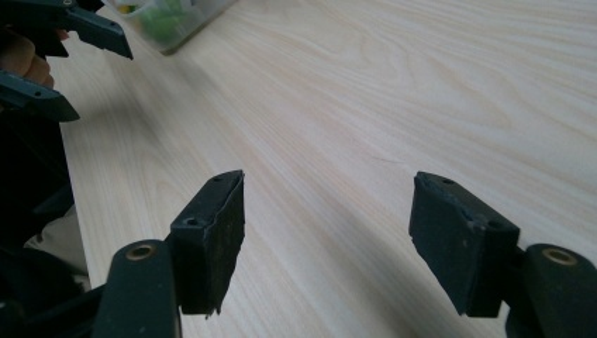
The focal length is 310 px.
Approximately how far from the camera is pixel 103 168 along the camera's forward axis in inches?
10.23

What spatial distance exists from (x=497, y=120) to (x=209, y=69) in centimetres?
23.3

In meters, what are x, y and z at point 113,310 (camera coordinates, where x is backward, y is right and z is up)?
(-0.051, -0.031, -0.024)

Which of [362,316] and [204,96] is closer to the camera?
[362,316]

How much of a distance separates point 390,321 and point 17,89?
0.230 meters

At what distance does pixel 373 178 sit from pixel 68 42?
21.13 inches

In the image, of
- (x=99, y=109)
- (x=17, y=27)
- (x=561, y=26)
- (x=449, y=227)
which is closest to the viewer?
(x=449, y=227)

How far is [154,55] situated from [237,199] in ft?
1.041

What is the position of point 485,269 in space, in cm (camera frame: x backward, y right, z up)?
(-6.8, 4.2, -2.3)

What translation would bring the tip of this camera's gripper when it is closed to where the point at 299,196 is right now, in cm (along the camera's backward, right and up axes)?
(-6.3, -0.8, -0.9)

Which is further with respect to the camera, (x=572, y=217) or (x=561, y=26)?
(x=561, y=26)

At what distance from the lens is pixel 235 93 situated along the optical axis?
248mm

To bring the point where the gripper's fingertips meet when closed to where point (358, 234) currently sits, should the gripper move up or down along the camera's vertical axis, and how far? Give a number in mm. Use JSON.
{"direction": "down", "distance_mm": 26}

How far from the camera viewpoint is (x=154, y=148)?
0.815 feet

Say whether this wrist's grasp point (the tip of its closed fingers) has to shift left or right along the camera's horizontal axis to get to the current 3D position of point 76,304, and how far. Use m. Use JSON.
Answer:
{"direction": "left", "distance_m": 0.054}

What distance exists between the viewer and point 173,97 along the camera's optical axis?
0.279 meters

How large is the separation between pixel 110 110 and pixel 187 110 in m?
0.110

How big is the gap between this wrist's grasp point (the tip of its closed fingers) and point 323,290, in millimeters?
59

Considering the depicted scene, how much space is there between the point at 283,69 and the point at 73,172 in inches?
8.23

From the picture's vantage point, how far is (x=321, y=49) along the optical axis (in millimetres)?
238

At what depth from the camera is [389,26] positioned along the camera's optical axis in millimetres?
224

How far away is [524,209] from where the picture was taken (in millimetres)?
131

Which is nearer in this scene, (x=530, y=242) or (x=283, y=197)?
(x=530, y=242)

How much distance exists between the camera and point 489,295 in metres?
0.070

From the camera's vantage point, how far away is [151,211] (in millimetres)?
212

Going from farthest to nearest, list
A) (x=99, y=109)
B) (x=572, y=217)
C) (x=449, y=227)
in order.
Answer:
(x=99, y=109) → (x=572, y=217) → (x=449, y=227)

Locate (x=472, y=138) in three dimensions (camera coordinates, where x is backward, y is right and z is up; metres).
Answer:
(-0.156, 0.089, 0.015)
